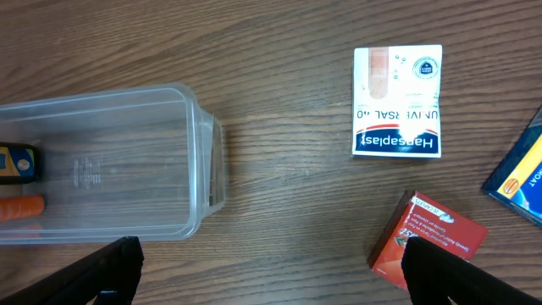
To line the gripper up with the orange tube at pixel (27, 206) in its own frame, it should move 308 millimeters left and 136 millimeters down.
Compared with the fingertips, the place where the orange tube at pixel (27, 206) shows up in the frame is higher.
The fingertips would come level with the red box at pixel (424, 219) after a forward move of 131 millimeters.
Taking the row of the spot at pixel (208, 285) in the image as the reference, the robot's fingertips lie above it.
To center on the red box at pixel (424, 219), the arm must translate right.
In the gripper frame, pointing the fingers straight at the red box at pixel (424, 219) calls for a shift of 143 millimeters right and 90 millimeters down.
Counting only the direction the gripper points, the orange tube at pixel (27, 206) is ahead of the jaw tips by 212 millimeters.
